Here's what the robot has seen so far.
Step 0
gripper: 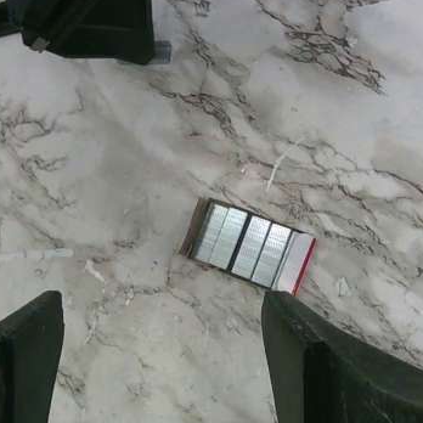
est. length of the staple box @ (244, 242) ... 7 cm
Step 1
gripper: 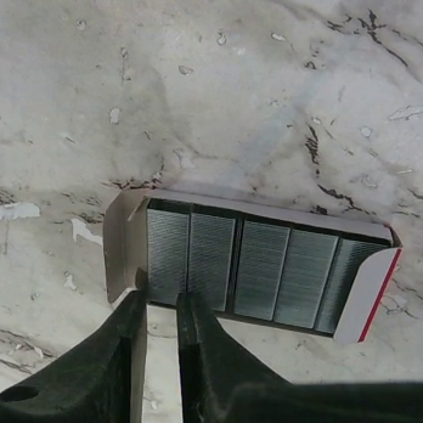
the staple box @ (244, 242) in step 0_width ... 4 cm
